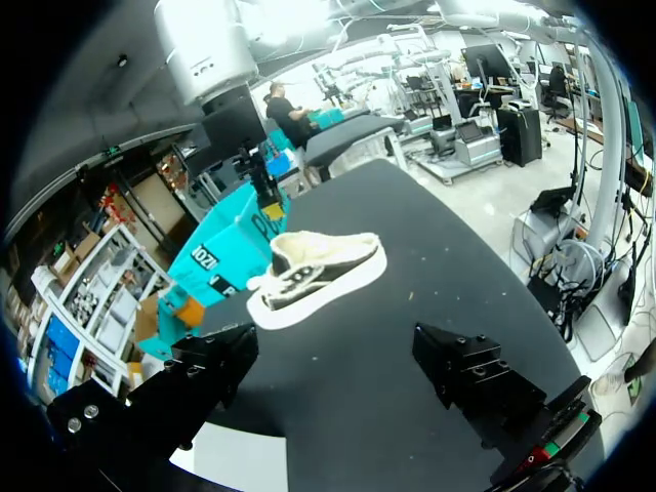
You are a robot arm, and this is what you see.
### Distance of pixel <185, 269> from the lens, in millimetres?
450 millimetres.

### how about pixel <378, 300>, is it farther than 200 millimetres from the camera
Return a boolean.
True

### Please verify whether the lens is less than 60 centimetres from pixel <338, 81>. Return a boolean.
False

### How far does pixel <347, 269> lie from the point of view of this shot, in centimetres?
33.5 centimetres.

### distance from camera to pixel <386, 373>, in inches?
9.1 inches.

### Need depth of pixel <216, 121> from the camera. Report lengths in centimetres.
17.6 centimetres.

